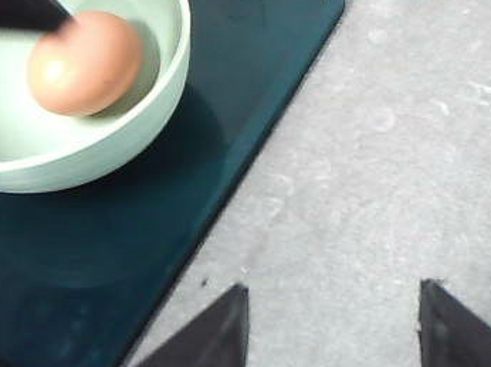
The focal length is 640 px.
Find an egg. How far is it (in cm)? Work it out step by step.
Position in the image: (84, 65)
Opposite edges: (34, 98), (133, 32)
Size in pixels = sqrt((133 - 34)^2 + (98 - 32)^2) = 119 px
True size ≈ 5.0 cm
Depth = focal length * true size / size in pixels = 640 * 5.0 / 119 = 26.9 cm
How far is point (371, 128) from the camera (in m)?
0.320
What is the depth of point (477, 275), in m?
0.278
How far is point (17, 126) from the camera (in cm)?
30.5
